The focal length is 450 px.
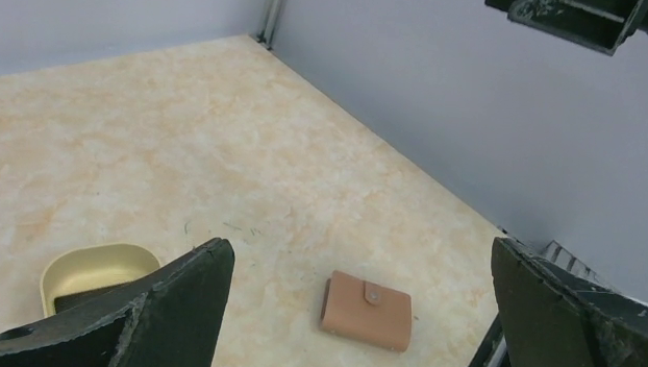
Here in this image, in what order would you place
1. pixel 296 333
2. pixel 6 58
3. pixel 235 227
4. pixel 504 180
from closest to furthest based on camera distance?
1. pixel 296 333
2. pixel 235 227
3. pixel 6 58
4. pixel 504 180

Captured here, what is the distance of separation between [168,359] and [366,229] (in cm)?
56.0

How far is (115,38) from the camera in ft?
2.454

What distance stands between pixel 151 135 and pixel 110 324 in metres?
0.608

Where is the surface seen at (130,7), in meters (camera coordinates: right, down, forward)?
(-0.302, -0.276, 0.735)

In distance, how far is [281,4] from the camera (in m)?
0.958

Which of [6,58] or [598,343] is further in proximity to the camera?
[6,58]

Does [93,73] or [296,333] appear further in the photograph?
[93,73]

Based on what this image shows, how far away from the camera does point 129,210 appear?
547mm

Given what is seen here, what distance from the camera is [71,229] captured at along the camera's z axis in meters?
0.503

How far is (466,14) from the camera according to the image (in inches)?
28.92

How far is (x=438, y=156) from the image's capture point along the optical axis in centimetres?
86.3

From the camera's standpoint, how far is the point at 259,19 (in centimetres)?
97.0

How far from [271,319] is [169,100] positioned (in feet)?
1.289

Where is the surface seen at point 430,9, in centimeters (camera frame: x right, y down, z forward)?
(18.6, -30.0, 77.0)

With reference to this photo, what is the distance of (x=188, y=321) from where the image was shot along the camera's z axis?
0.115 meters

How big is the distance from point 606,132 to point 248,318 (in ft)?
1.951

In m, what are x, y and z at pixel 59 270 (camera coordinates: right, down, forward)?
(-0.247, 0.082, 0.441)

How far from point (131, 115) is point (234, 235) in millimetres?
246

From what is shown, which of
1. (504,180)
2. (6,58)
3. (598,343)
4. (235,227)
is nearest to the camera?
(598,343)

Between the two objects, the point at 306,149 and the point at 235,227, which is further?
the point at 306,149

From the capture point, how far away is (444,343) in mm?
553

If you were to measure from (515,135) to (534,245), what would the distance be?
0.210 m
